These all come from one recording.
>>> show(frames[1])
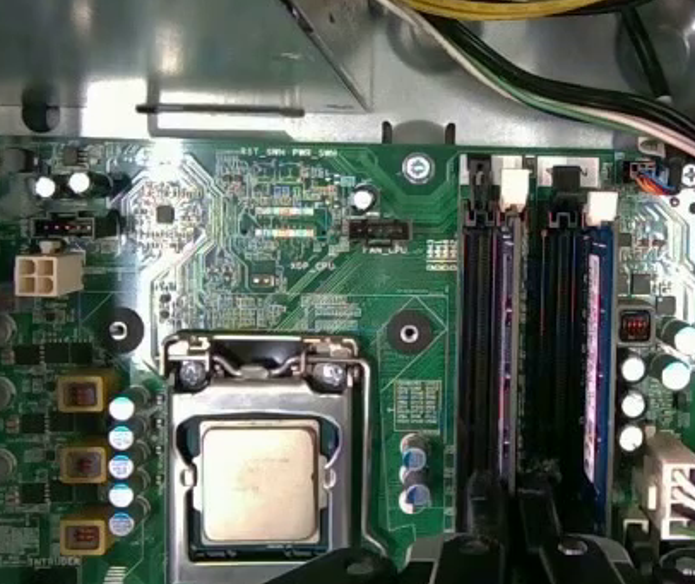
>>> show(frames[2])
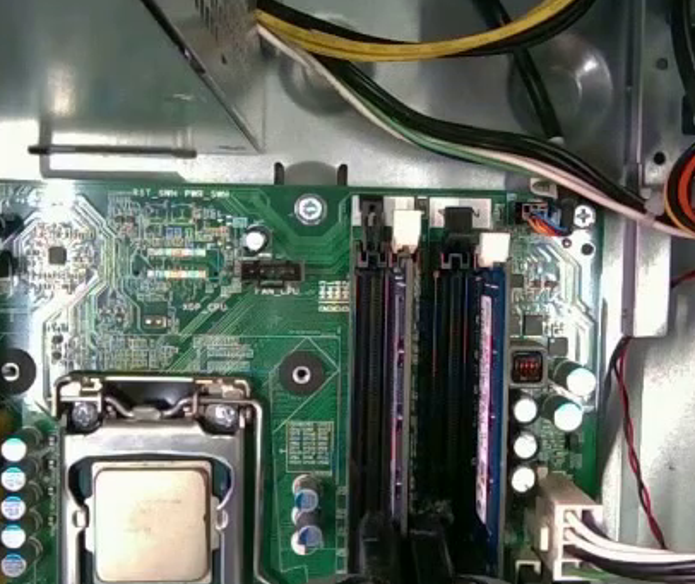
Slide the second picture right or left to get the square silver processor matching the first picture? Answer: Right
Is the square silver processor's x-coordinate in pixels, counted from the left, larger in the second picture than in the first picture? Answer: No
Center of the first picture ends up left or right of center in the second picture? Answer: Left
